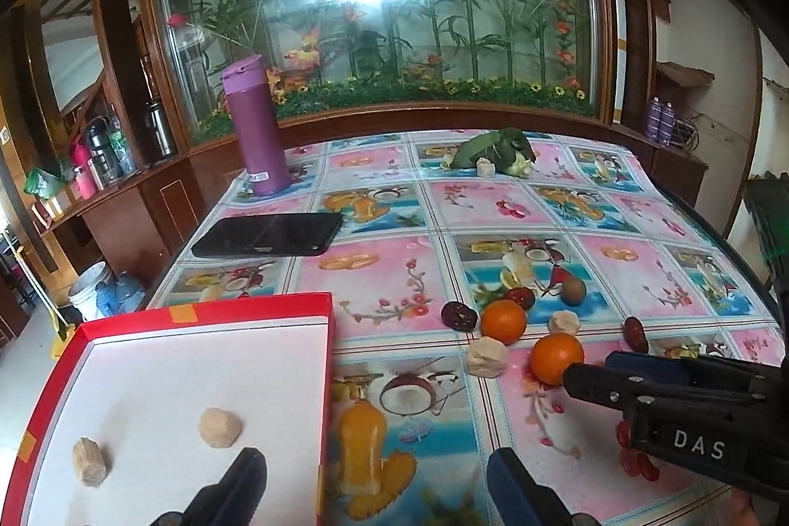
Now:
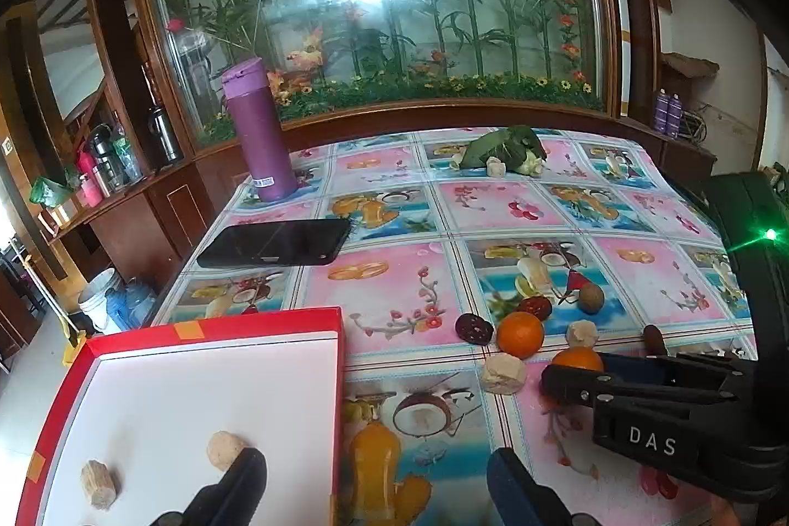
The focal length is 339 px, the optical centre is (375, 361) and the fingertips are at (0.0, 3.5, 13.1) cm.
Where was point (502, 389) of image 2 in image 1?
[485, 372]
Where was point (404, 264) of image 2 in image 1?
[394, 256]
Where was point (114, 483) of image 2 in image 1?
[105, 460]
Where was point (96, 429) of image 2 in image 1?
[88, 410]
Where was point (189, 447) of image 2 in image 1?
[181, 424]
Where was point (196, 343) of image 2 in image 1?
[190, 326]
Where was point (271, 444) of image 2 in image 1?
[263, 423]
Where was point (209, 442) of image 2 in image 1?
[200, 417]
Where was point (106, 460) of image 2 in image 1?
[98, 438]
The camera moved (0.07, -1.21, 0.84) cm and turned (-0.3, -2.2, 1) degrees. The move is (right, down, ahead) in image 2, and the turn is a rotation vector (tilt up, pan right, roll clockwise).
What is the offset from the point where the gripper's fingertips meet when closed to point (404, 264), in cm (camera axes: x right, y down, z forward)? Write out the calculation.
Match in image 1: (394, 256)
Lens distortion: small
Corrected for the turn = (394, 256) rotated by (0.3, 2.2, -1) degrees = (405, 253)
Disparity in y = 253 - 264 = -11 px
Pixels from centre = 253 - 361 = -108 px
Depth = (focal length * move down - pixels from centre * move ahead) / disparity = (339 * (-1.21) - (-108) * 0.84) / (-11) = (-410.19 - (-90.72)) / (-11) = -319.47 / (-11) = 29.0 cm
Right of the camera ≈ 2.6 cm
Down from the camera ≈ -8.5 cm
From the fingertips = (right, down, depth) - fingertips = (2.6, -8.5, 29.0) - (0.0, 3.5, 13.1) = (2.6, -12.0, 15.9) cm
Between the fingers? no
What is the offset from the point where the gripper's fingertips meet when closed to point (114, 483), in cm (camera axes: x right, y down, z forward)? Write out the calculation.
Match in image 1: (105, 460)
Lens distortion: too large to triangulate
Depth by eye ≈ 17.2 cm
Right of the camera ≈ -18.2 cm
Down from the camera ≈ 8.5 cm
From the fingertips = (right, down, depth) - fingertips = (-18.2, 8.5, 17.2) - (0.0, 3.5, 13.1) = (-18.2, 5.0, 4.1) cm
Between the fingers? no
